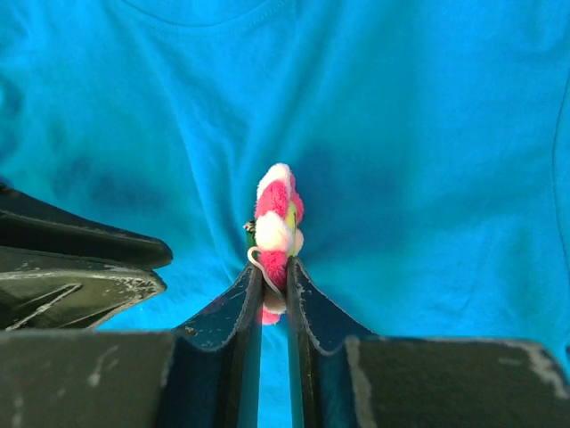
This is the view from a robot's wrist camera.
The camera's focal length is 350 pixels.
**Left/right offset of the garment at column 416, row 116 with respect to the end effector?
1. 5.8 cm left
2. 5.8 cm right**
2. 5.8 cm right

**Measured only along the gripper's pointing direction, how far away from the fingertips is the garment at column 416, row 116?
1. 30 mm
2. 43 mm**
2. 43 mm

